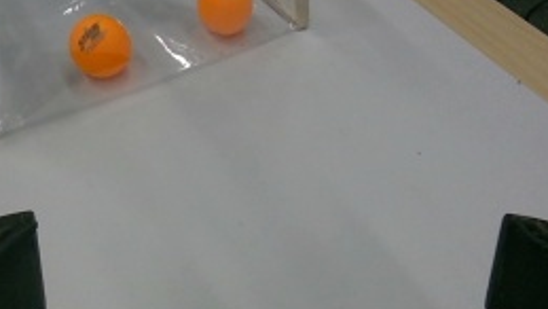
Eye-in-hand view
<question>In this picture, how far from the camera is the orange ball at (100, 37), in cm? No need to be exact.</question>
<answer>28 cm</answer>
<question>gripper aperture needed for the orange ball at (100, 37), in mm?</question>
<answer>38 mm</answer>
